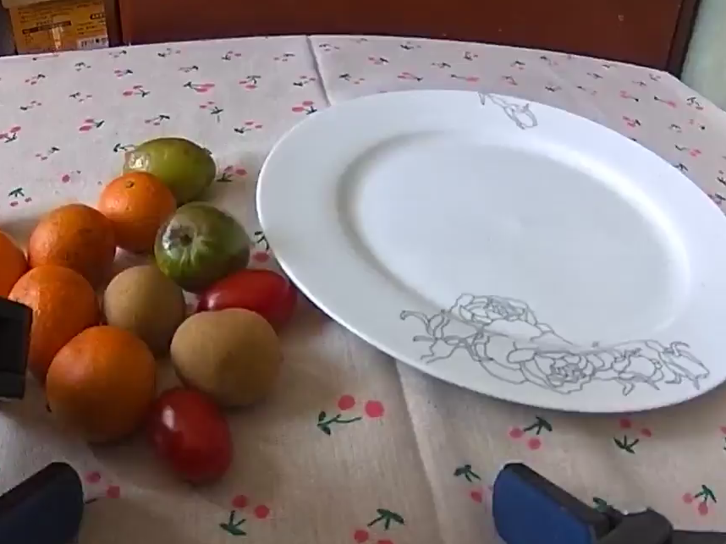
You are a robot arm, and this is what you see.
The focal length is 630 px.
(1) To put the cherry-print cloth located at (349, 523) at the round white plate located at (495, 240), which way in the frame must it move? Answer with up or down. Return JSON.
Solution: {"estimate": "up"}
(2) Would a robot that picked up the round white plate located at (495, 240) and carried it to the tomato located at (189, 431) need to move it farther from the camera or closer to the camera? Return JSON.
Solution: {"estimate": "closer"}
(3) Which side of the tomato located at (189, 431) is the round white plate located at (495, 240) on in the image, left or right? Return JSON.
Solution: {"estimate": "right"}
(4) Based on the photo, is the tomato located at (189, 431) narrow enough to grip with fingers that open to 5 centimeters? Return JSON.
Solution: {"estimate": true}
(5) To get to the tomato located at (189, 431) in this view, which way must the cherry-print cloth located at (349, 523) slide, left or right? Return JSON.
Solution: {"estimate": "left"}
(6) To head to the tomato located at (189, 431), should the cherry-print cloth located at (349, 523) move down or up in the image? Return JSON.
Solution: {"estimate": "up"}
(7) Camera-relative depth: does the round white plate located at (495, 240) move closer or farther to get to the cherry-print cloth located at (349, 523)? Return JSON.
Solution: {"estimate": "closer"}
